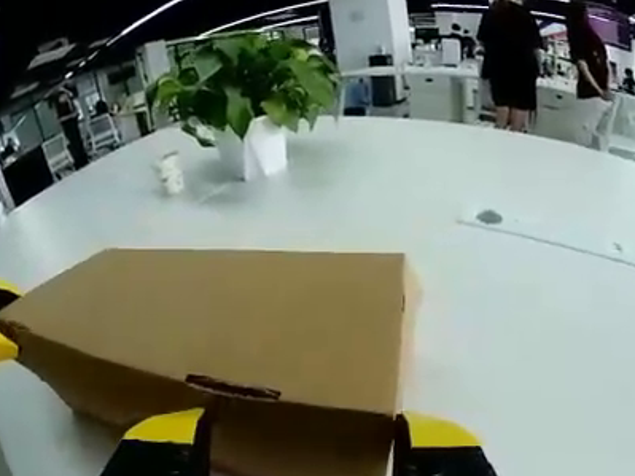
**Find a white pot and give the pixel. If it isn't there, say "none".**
266,150

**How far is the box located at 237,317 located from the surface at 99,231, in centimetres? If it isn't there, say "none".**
58.6

